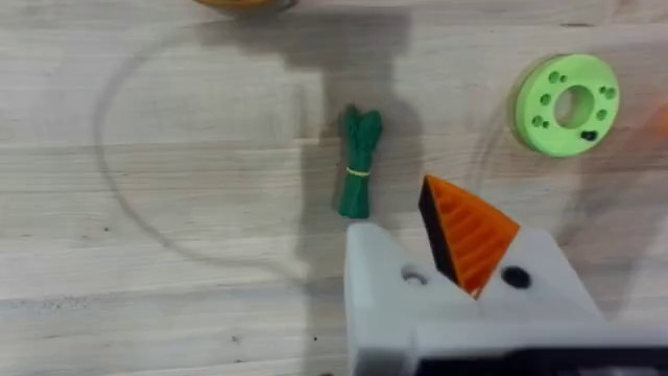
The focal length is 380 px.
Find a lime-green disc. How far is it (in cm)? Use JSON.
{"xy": [578, 74], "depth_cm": 33.4}
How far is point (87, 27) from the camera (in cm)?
31.4
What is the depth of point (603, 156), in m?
0.38
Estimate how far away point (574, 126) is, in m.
0.35
